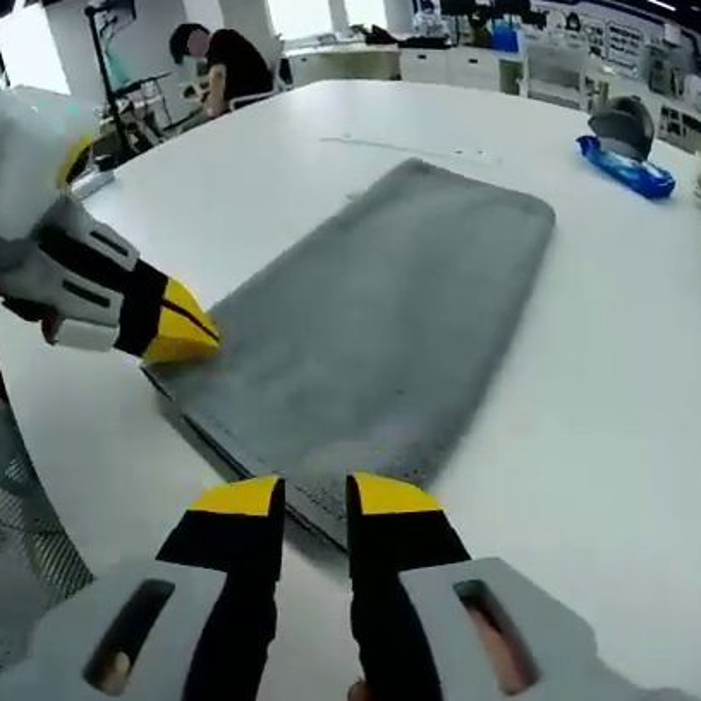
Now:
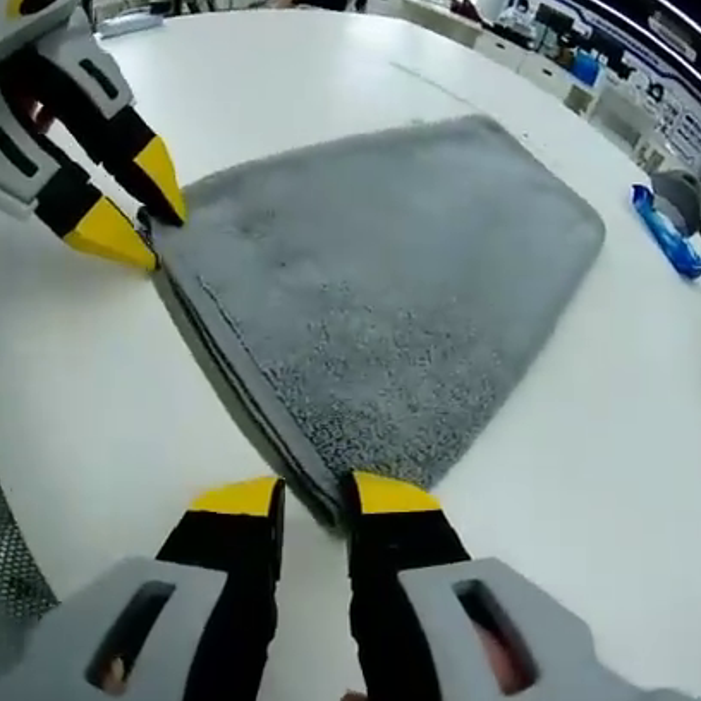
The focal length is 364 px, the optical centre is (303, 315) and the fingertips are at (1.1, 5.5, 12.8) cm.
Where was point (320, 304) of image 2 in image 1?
[299, 405]
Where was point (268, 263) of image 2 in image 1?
[253, 385]
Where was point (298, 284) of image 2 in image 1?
[279, 394]
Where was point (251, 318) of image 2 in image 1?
[247, 430]
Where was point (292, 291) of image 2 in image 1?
[276, 401]
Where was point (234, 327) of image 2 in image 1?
[240, 441]
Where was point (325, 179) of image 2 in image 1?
[284, 292]
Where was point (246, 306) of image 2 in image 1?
[241, 422]
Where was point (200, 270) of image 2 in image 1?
[202, 404]
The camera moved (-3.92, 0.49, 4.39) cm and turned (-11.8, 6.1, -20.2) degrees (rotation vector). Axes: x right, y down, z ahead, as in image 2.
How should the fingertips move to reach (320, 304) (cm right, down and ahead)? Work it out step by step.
In image 1: (299, 405)
Lens distortion: small
With the camera's turn undone = (299, 405) rotated by (11.8, -6.1, 20.2) degrees = (244, 317)
Shift in x = 244 - 320 = -76 px
Pixels from centre = 244 - 303 = -59 px
Depth = (focal length * move right - pixels from centre * move ahead) / shift = (364 * (-3.92) - (-59) * 4.39) / (-76) = (-1426.88 - (-259.01)) / (-76) = -1167.87 / (-76) = 15.4 cm
Right of the camera = (x - centre x) * depth / focal length = (320 - 303) * 15.4 / 364 = 0.7 cm
Down from the camera = (y - centre y) * depth / focal length = (304 - 315) * 15.4 / 364 = -0.5 cm
From the fingertips = (right, down, depth) - fingertips = (0.7, -0.5, 15.4) - (1.1, 5.5, 12.8) = (-0.4, -6.0, 2.6) cm
Is that point where the fingertips would close? no
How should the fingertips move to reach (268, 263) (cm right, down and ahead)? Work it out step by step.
In image 1: (253, 385)
Lens distortion: small
With the camera's turn undone = (253, 385) rotated by (11.8, -6.1, 20.2) degrees = (206, 283)
Shift in x = 206 - 268 = -62 px
Pixels from centre = 206 - 303 = -97 px
Depth = (focal length * move right - pixels from centre * move ahead) / shift = (364 * (-3.92) - (-97) * 4.39) / (-62) = (-1426.88 - (-425.83)) / (-62) = -1001.05 / (-62) = 16.1 cm
Right of the camera = (x - centre x) * depth / focal length = (268 - 303) * 16.1 / 364 = -1.5 cm
Down from the camera = (y - centre y) * depth / focal length = (263 - 315) * 16.1 / 364 = -2.3 cm
From the fingertips = (right, down, depth) - fingertips = (-1.5, -2.3, 16.1) - (1.1, 5.5, 12.8) = (-2.6, -7.8, 3.3) cm
Is that point where the fingertips would close? no
